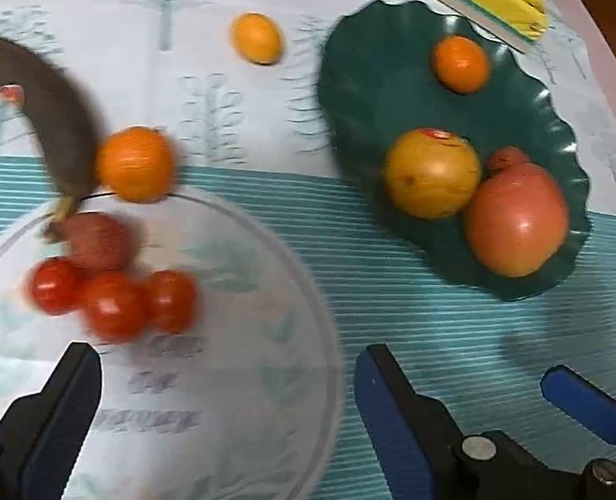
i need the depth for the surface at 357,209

28.4 cm

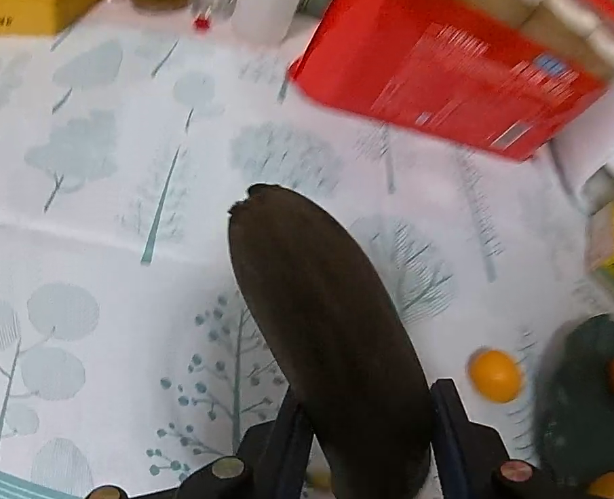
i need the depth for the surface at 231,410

19.9 cm

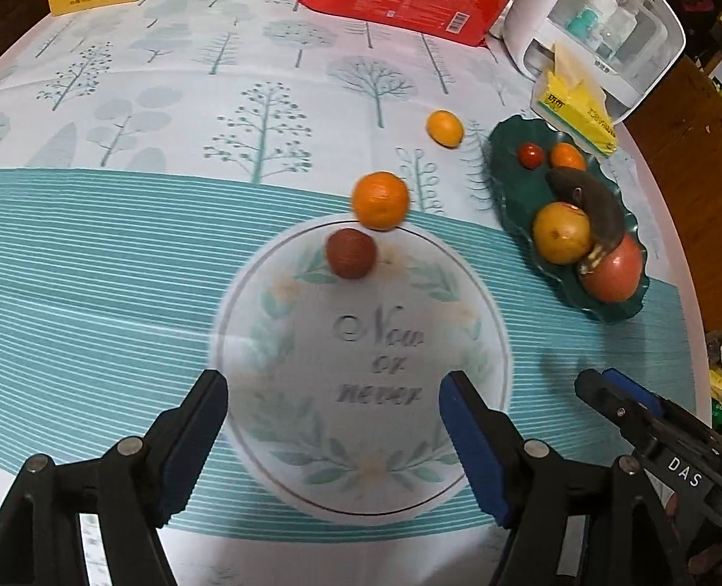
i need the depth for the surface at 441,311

23.9 cm

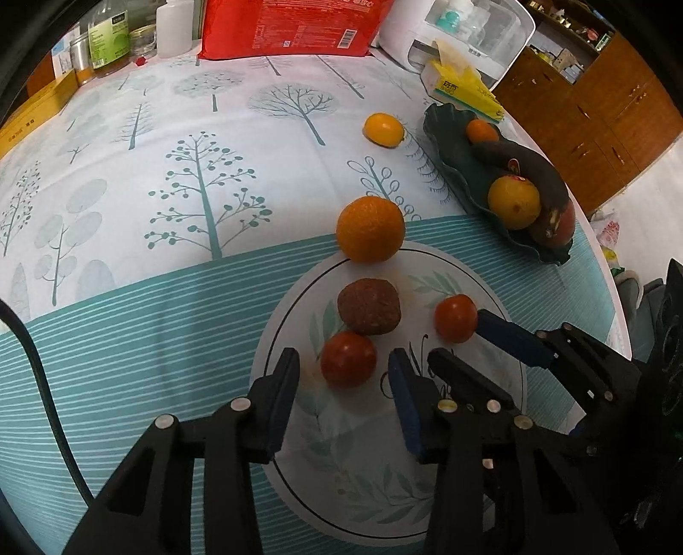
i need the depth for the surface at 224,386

11.5 cm

